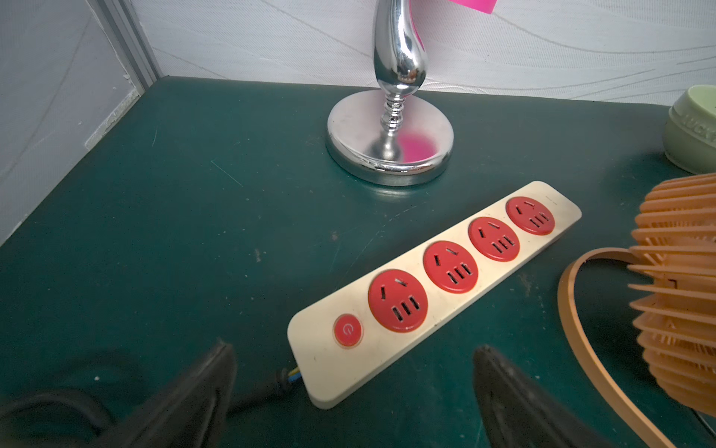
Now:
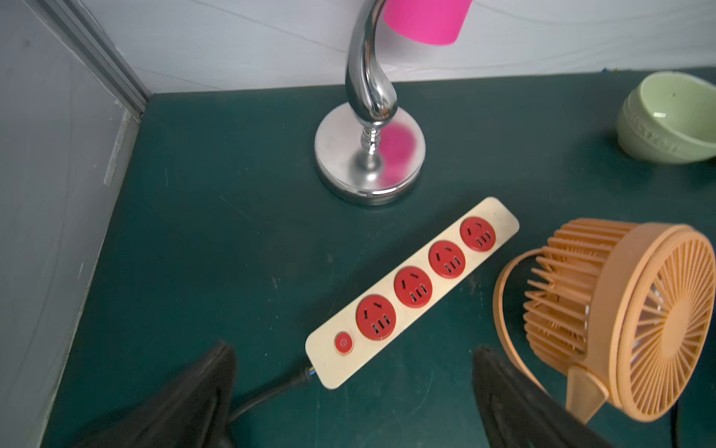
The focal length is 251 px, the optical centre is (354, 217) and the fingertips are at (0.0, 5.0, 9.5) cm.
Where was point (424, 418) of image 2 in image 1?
out of view
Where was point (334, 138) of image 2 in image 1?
[351, 115]
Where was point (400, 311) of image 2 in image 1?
[433, 294]
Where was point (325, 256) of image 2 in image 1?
[328, 232]
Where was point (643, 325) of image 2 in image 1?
out of view
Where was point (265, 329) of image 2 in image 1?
[232, 313]
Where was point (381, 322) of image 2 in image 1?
[406, 306]
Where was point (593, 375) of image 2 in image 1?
out of view
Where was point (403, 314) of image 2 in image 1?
[438, 300]
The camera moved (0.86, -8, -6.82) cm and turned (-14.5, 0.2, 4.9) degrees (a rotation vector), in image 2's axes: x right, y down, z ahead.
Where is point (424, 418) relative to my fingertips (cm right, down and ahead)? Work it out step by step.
Match in image 1: out of view, so can't triangulate
Depth by eye ≈ 21.9 cm
Right of the camera ≈ 6.1 cm
Down from the camera ≈ 16.4 cm
Offset = (right, down, depth) - fingertips = (6.1, 16.4, 21.9) - (0.0, 5.0, 9.5) = (6.1, 11.4, 12.4) cm
Between the fingers? no
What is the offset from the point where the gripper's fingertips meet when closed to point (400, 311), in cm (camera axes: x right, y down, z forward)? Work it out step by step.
Match in image 1: (433, 294)
Lens distortion: small
With the camera's turn undone = (433, 294) rotated by (14.5, -0.2, -4.9) degrees = (432, 222)
Shift in y = 222 - 311 = -89 px
Pixels from centre = 222 - 217 = 5 px
Depth = (focal length * move down - pixels from centre * move ahead) / shift = (251 * (-8) - 5 * (-6.82)) / (-89) = (-2008 - (-34.1)) / (-89) = -1973.9 / (-89) = 22.2 cm
Right of the camera ≈ 4.1 cm
Down from the camera ≈ 7.8 cm
Offset = (right, down, depth) - fingertips = (4.1, 7.8, 22.2) - (0.0, 5.0, 9.5) = (4.1, 2.8, 12.7) cm
Between the fingers? no
